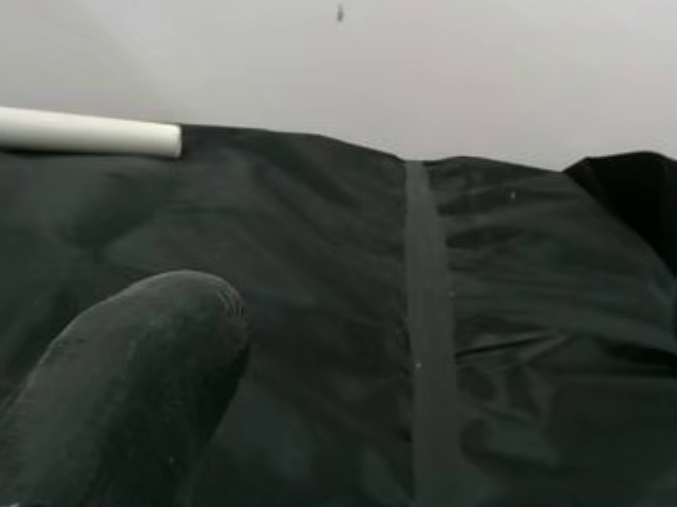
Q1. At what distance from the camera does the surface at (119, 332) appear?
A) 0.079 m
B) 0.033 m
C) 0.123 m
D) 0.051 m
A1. A) 0.079 m

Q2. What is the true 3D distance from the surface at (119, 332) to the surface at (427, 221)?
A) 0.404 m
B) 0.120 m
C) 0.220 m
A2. A) 0.404 m

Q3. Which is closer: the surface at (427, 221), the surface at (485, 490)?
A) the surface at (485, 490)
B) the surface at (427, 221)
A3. A) the surface at (485, 490)

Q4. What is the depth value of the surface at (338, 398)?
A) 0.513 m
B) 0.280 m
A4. B) 0.280 m

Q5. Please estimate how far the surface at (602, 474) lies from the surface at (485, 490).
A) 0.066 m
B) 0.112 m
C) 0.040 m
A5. C) 0.040 m

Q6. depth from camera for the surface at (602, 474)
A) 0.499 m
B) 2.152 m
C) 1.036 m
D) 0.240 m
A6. D) 0.240 m

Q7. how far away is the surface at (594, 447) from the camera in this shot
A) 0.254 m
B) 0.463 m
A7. A) 0.254 m

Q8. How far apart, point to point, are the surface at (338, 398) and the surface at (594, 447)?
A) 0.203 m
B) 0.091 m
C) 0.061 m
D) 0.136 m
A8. B) 0.091 m

